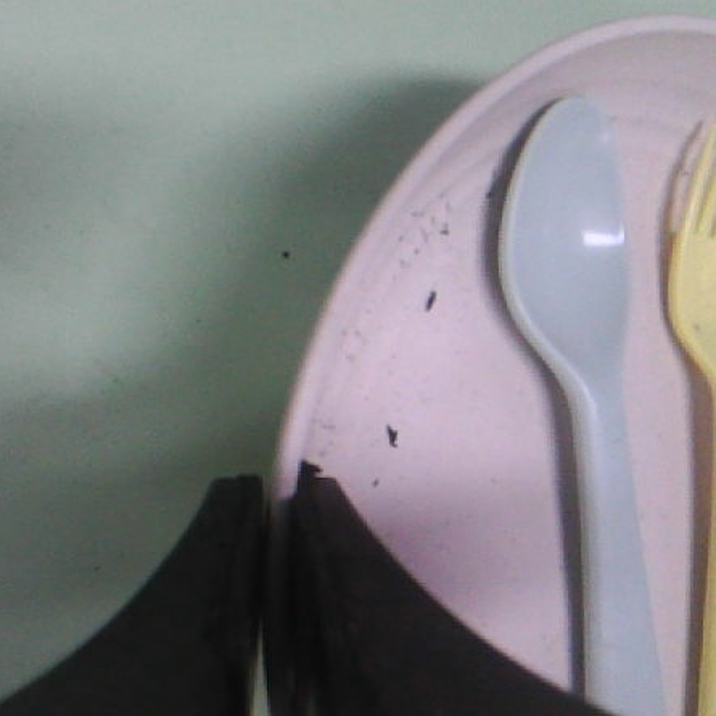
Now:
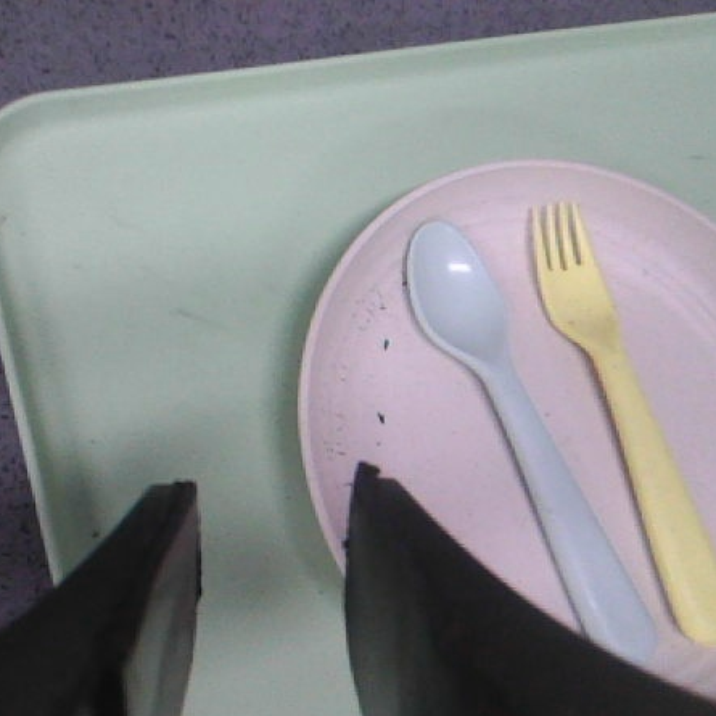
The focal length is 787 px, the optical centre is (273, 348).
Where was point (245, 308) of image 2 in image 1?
[73, 245]
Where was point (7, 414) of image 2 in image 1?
out of view
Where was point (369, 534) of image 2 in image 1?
on the gripper
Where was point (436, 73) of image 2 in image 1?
out of view
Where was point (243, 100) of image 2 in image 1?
out of view
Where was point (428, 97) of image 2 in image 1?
out of view
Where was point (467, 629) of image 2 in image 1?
on the gripper
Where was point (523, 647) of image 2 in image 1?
on the gripper
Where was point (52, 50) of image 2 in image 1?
out of view
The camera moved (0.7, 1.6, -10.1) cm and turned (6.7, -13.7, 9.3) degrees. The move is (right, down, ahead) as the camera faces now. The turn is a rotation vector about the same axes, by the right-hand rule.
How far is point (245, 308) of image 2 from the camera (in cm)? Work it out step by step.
Same point in image 1: (73, 245)
Lens distortion: small
With the camera's turn undone = (73, 245) rotated by (-6.7, 13.7, -9.3) degrees = (259, 357)
Disparity in y = 357 - 308 = 49 px
Pixels from centre = 357 - 348 = 9 px
Depth = (focal length × move down - pixels from centre × move ahead) / disparity = (787 × 1.6 - 9 × (-10.1)) / 49 = (1259.2 - (-90.9)) / 49 = 1350.1 / 49 = 27.6 cm
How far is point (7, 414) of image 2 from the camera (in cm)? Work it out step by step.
Same point in image 1: out of view, so can't triangulate
Depth ≈ 24.9 cm
